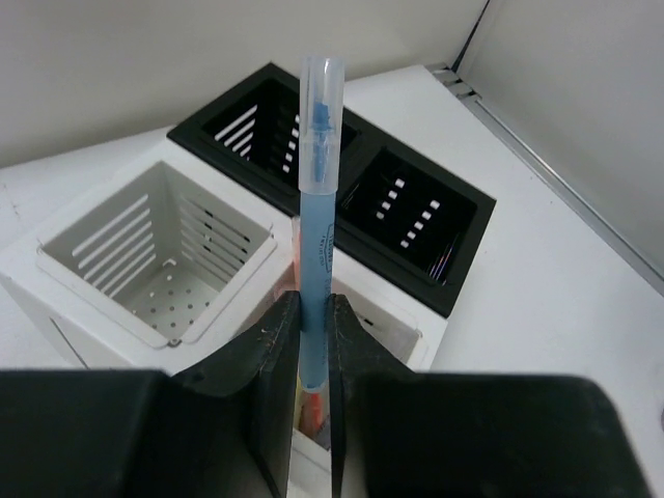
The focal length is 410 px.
Q1. Please report the distance between the lens and pixel [430, 27]. Give it in millimetres. No need to be exact. Return JSON.
A1. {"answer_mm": 551}

Q2. how far away is pixel [305, 438] from pixel [611, 180]
Give it in millimetres. No need to be exact. Return JSON.
A2. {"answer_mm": 599}

Q3. Report the depth value at pixel [305, 438]. Give it in millimetres. No need to be exact. Return JSON.
A3. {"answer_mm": 163}

Q4. what is distance between pixel [487, 52] and pixel [430, 27]
Give it in millimetres. No need to be exact. Return JSON.
A4. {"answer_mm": 125}

Q5. What is the distance between the camera and pixel [611, 180] (millimetres)? No need to be exact. Return JSON.
A5. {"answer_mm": 563}

Q6. How do pixel [436, 259] and pixel [487, 52] compare, which is closer to the camera? Return JSON.
A6. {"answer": "pixel [436, 259]"}

Q7. For pixel [455, 109] and pixel [105, 177], whose distance to the camera is larger? Return JSON.
A7. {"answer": "pixel [455, 109]"}

Q8. distance between pixel [436, 259] and pixel [105, 177] (millimetres)? No need to be exact. Return JSON.
A8. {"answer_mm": 288}

